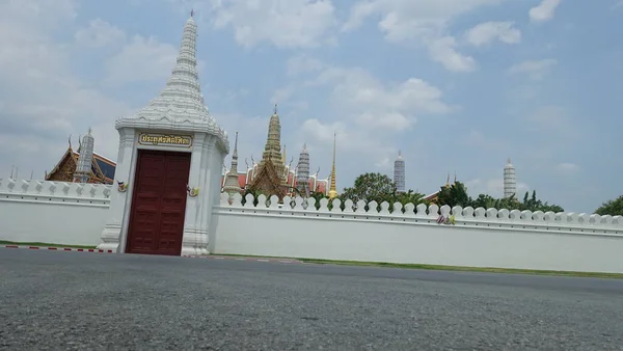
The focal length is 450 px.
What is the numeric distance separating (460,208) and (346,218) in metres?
3.47

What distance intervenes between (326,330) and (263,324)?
0.32 meters

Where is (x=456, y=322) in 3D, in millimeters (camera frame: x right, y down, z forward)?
(821, 832, 2523)

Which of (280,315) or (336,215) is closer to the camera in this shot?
(280,315)

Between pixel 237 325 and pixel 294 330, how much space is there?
280mm

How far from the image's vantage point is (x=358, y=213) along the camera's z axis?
511 inches

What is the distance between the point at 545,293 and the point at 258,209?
915cm

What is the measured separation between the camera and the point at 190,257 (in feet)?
35.7

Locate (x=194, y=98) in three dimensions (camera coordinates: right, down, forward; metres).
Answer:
(-3.98, -2.64, 15.19)

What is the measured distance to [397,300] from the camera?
341 cm

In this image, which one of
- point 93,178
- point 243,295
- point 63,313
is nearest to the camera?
point 63,313

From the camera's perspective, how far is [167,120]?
12.6 m

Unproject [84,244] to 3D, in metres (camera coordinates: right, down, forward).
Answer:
(-6.49, 1.98, 12.75)

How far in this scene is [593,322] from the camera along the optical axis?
286 cm

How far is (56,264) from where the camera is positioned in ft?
17.8

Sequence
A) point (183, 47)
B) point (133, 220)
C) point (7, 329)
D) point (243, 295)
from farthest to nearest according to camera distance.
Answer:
1. point (183, 47)
2. point (133, 220)
3. point (243, 295)
4. point (7, 329)

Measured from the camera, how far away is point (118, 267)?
214 inches

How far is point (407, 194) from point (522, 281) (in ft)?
73.6

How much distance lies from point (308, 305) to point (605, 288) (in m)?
5.86

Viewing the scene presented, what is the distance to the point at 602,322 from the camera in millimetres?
2895

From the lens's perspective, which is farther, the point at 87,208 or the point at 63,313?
the point at 87,208

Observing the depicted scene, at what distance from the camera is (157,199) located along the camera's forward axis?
12.6m

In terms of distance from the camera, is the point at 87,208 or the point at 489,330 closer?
the point at 489,330
